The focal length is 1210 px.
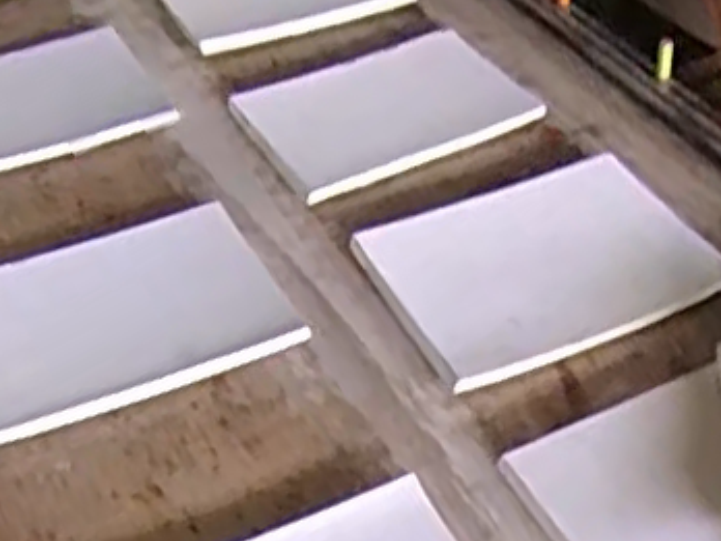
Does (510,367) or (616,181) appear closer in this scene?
(510,367)

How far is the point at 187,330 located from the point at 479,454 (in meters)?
0.252

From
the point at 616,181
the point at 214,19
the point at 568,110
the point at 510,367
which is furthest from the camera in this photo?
the point at 214,19

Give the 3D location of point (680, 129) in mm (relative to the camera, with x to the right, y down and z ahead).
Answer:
(308, -135, 1150)

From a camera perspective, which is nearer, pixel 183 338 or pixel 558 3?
pixel 183 338

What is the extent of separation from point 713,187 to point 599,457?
0.373 m

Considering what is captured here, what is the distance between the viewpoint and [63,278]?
3.322ft

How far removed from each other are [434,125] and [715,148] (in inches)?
10.48

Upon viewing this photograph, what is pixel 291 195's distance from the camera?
3.599 feet

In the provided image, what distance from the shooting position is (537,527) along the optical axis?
835 mm

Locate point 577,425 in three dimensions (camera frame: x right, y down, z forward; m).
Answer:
(0.155, 0.111, 0.861)

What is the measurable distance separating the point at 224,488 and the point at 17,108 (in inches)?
20.31

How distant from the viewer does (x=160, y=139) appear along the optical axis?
1165 millimetres

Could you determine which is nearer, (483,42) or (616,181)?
(616,181)

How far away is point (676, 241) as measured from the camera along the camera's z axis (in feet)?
3.265

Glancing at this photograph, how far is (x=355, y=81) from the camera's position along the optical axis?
124.3cm

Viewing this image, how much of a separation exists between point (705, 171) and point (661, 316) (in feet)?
0.725

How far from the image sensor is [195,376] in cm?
93.3

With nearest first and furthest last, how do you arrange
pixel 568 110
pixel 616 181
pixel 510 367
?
pixel 510 367 < pixel 616 181 < pixel 568 110

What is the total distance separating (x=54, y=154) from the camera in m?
1.147

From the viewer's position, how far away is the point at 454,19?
1.287m

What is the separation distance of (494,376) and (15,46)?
2.305ft

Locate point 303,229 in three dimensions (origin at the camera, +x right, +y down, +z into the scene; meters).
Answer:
(-0.050, -0.036, 1.059)
